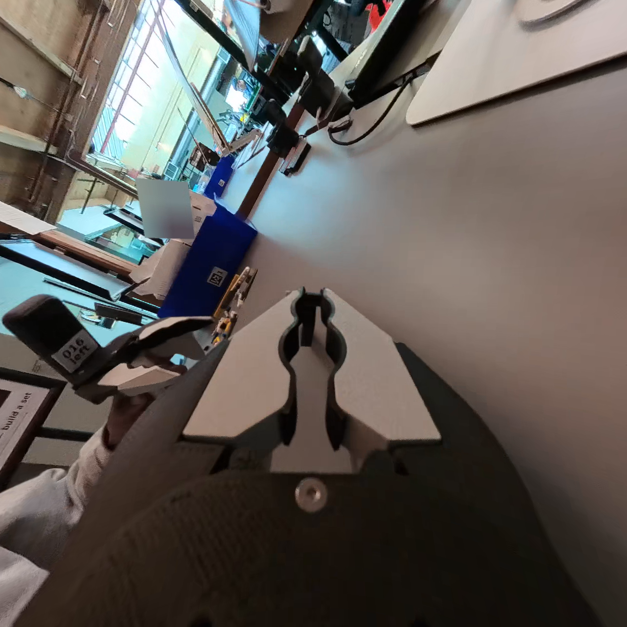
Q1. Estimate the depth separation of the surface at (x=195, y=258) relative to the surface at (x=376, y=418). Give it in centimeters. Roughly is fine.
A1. around 48 cm

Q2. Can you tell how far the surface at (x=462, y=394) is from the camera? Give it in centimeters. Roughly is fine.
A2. around 12 cm

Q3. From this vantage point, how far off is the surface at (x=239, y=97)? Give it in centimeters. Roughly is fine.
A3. around 473 cm

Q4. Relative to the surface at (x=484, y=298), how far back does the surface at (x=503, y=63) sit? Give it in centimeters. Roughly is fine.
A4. around 5 cm

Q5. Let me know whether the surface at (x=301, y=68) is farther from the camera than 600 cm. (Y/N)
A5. N

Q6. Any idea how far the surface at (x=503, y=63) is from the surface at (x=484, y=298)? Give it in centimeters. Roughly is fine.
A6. around 17 cm

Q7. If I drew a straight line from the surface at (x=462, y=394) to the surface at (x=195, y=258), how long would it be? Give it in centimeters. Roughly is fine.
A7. around 55 cm

